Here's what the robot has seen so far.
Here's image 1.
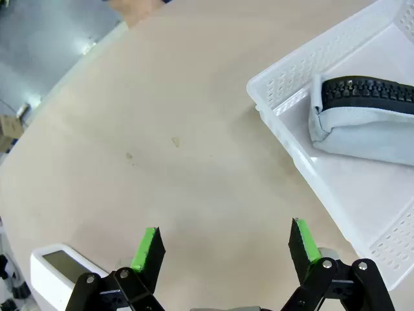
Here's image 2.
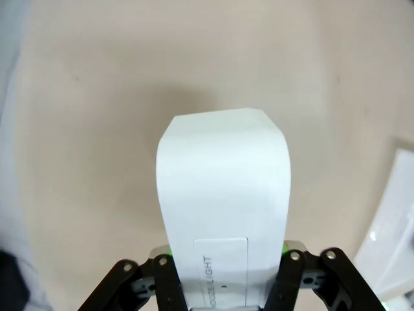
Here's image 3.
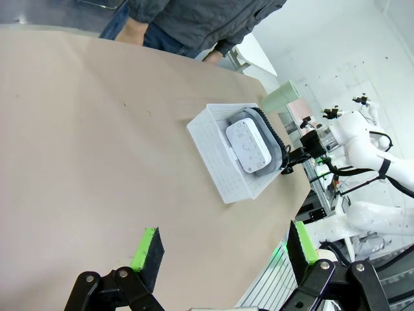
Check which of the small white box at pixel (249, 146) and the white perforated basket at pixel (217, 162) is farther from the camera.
the small white box

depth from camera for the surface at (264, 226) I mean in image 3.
58.6 cm

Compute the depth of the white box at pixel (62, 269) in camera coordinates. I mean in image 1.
21.6 cm

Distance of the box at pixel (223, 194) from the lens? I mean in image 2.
7.4 cm

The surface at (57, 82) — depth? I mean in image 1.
155.8 cm

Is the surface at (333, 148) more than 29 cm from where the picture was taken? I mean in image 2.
no

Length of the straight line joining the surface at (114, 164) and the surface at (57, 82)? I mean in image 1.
179.9 cm

